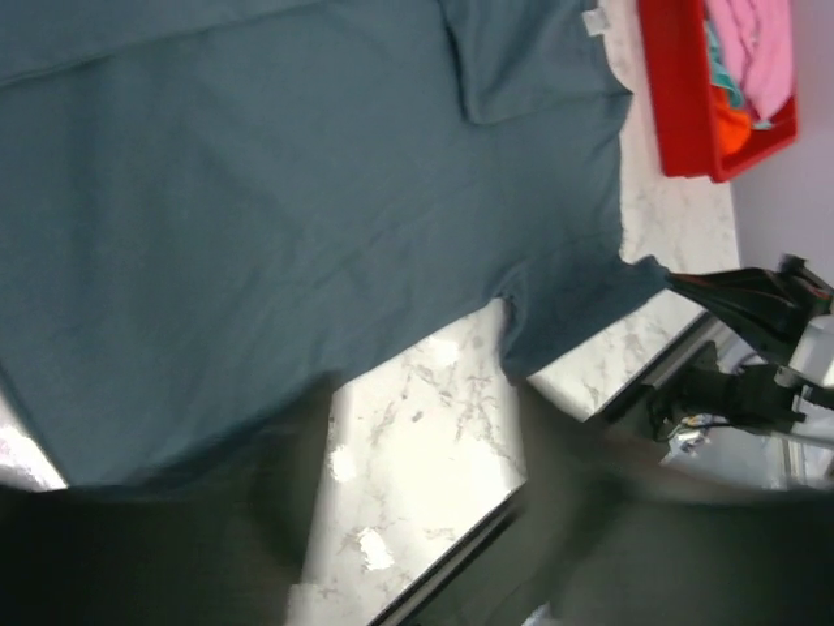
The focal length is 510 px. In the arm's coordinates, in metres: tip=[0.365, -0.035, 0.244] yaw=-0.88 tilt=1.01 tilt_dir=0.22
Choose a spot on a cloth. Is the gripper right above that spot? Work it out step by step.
Cloth: pixel (258, 192)
Spot straight below the gripper: (216, 336)
Error right in the image ≈ 0.028 m
Error up in the image ≈ 0.099 m
Image right, in the arm's axes = (cos(yaw), sin(yaw)) = (cos(-0.88), sin(-0.88)) = (0.637, -0.771)
Image up, in the arm's axes = (-sin(yaw), cos(yaw)) = (0.771, 0.637)
Move = error right × image right + error up × image up = 0.028 × (0.637, -0.771) + 0.099 × (0.771, 0.637) = (0.094, 0.041) m
Goal = tip + move = (0.365, -0.035) + (0.094, 0.041) = (0.459, 0.006) m
Length of the move = √(0.094² + 0.041²) = 0.103 m
Lined up (within 0.02 m)? 0.103 ≥ 0.02, so no
